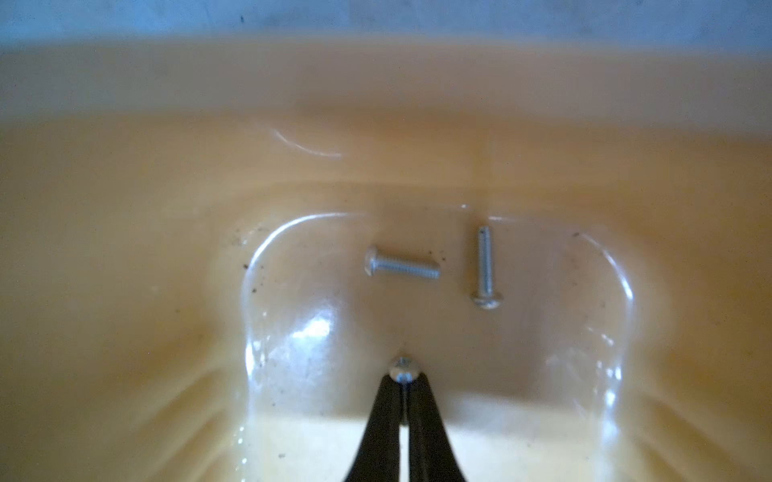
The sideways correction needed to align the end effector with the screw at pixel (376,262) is 0.2 inches to the left.
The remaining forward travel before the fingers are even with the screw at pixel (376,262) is 0.5 inches.
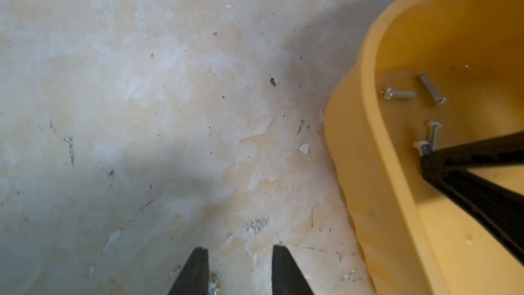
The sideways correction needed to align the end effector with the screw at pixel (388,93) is 3.7 inches to the right.
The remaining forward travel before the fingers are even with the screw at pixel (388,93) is 3.5 inches.
